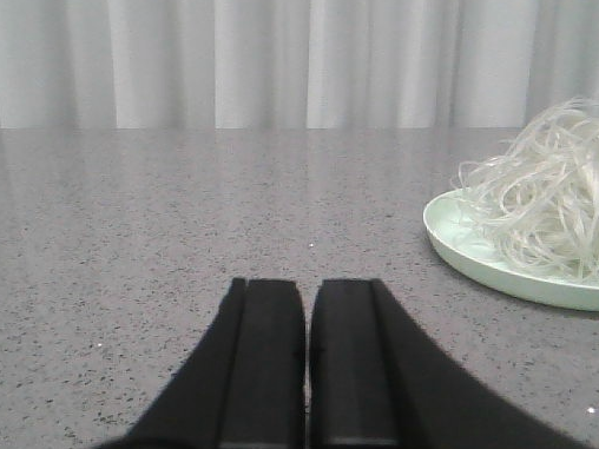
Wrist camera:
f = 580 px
- Along the optical axis, what's the offset from point (155, 407) to point (360, 129)? Report lengths in centimeters. Number only.
= 71.9
- Along the viewing direction, how far away is point (520, 99)? Report lengths in centimeters. Number only.
= 79.4
- Distance from camera to point (137, 282): does it exceed 30 cm? Write 1 for yes and 0 for no.
= 1
- Is point (289, 68) less than 100 cm out from the lens? Write 1 for yes and 0 for no.
= 1
